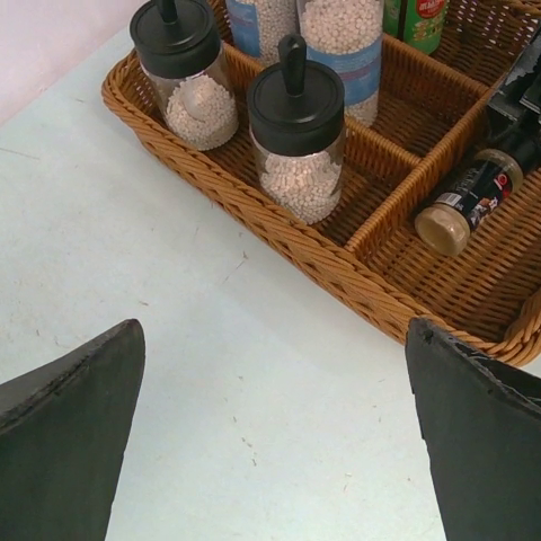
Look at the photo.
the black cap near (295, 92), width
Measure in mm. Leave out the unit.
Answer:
65
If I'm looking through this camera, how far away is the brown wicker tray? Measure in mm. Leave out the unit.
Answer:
339
